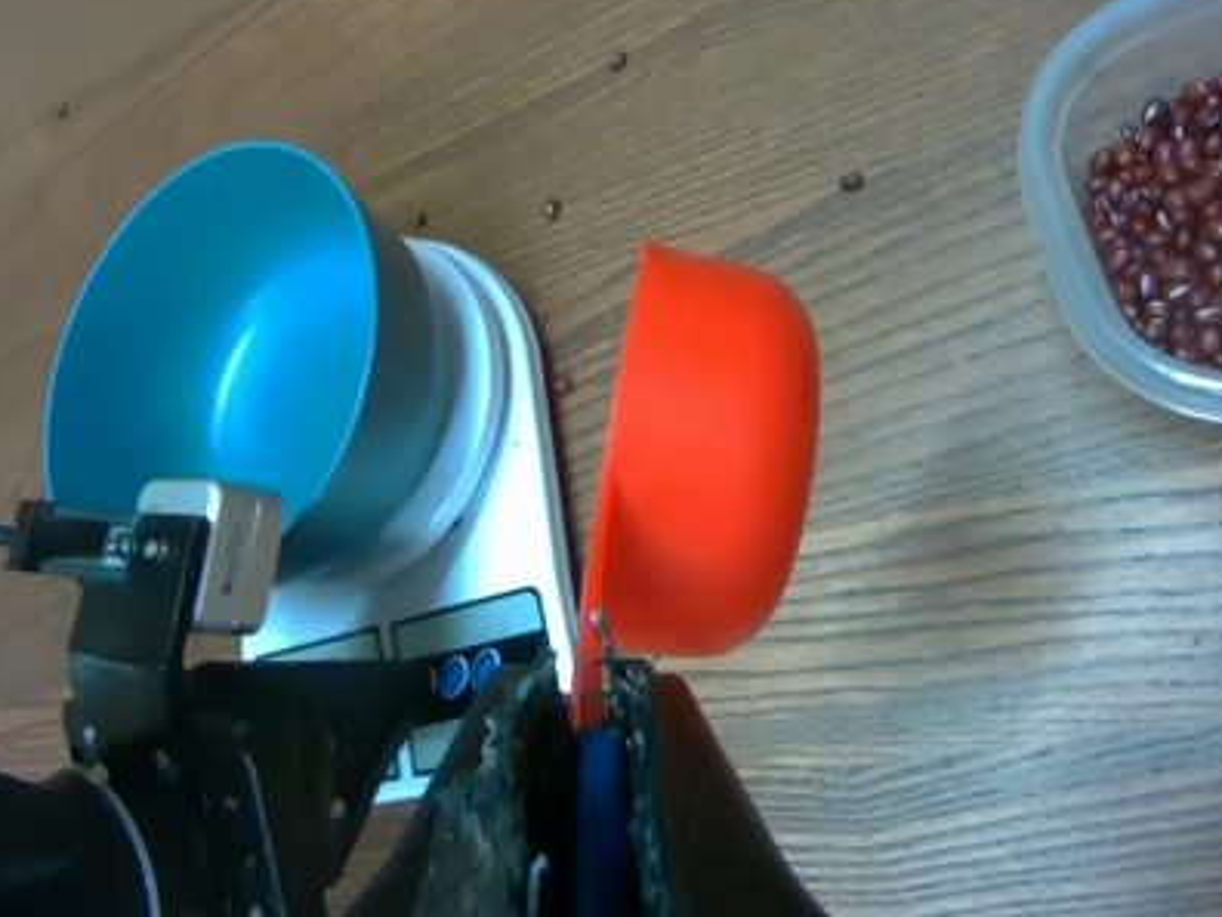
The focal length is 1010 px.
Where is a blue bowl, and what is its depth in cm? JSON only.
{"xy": [251, 365], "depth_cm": 42.3}
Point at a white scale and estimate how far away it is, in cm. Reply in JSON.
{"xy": [452, 603], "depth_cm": 36.6}
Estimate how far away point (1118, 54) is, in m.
0.262
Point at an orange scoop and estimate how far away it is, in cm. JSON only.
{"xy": [711, 439], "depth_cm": 12.5}
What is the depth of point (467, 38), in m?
0.480
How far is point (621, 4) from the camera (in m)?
0.439
